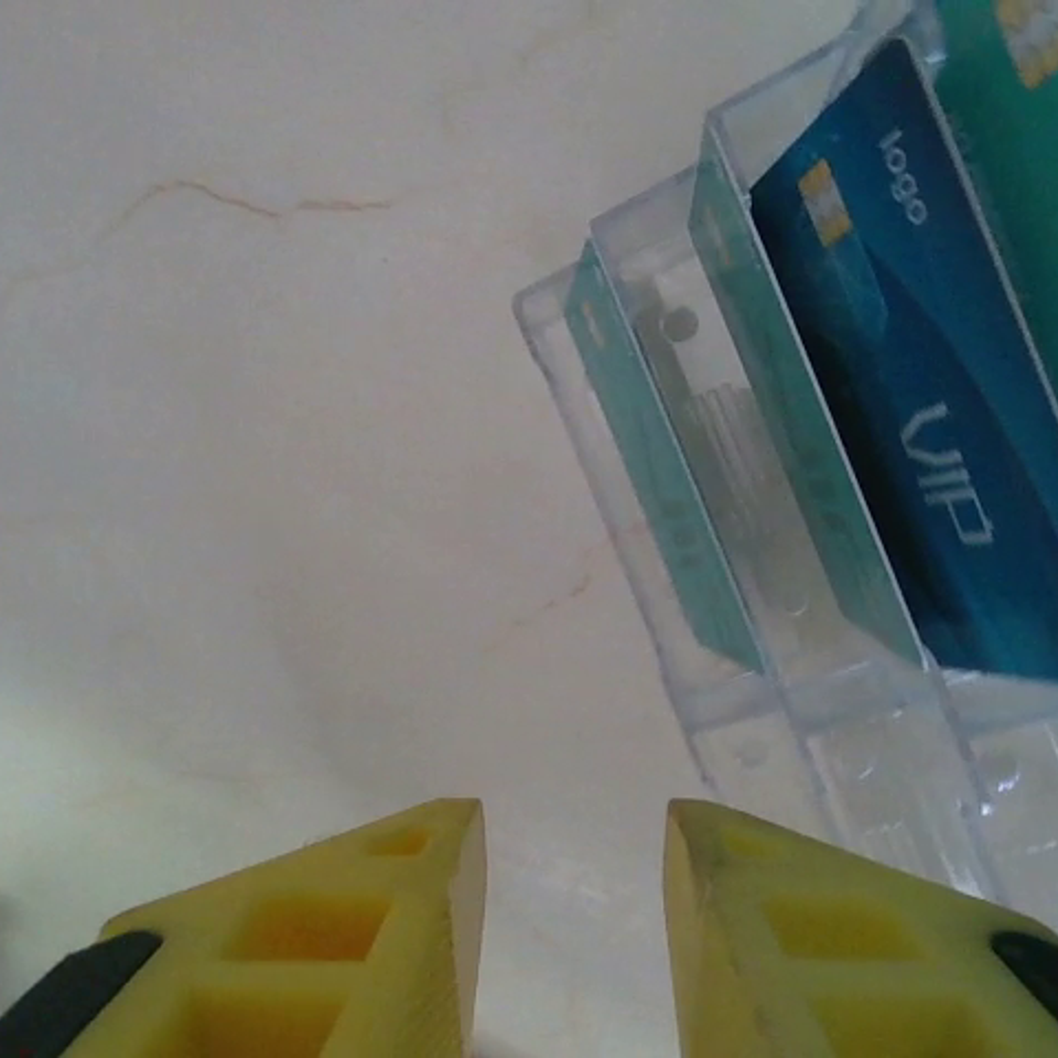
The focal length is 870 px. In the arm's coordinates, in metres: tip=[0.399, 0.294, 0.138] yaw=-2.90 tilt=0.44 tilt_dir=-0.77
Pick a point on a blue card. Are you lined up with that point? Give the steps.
Blue card: at (878, 243)
Spot straight below the gripper: (688, 626)
Error right in the picture ≈ 0.033 m
Error up in the picture ≈ 0.070 m
Picture right, in the arm's axes = (cos(yaw), sin(yaw)) = (cos(-2.90), sin(-2.90)) = (-0.971, -0.239)
Picture up, in the arm's axes = (-sin(yaw), cos(yaw)) = (0.239, -0.971)
Move = error right × picture right + error up × picture up = 0.033 × (-0.971, -0.239) + 0.070 × (0.239, -0.971) = (-0.015, -0.076) m
Target = tip + move = (0.399, 0.294) + (-0.015, -0.076) = (0.384, 0.218) m
Distance to move = √((-0.015)² + (-0.076)²) = 0.077 m
Lined up (within 0.02 m)? 0.077 ≥ 0.02, so no
